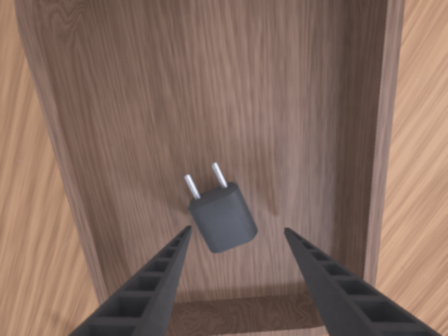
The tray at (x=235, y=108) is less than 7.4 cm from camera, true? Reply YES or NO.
NO
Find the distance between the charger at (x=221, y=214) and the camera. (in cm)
11.5 cm
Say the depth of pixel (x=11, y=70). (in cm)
11.9 cm
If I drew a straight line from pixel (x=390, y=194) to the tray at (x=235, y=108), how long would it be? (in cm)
12.8 cm
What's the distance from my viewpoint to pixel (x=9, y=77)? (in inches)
4.7 in
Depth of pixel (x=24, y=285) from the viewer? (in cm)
15.4 cm
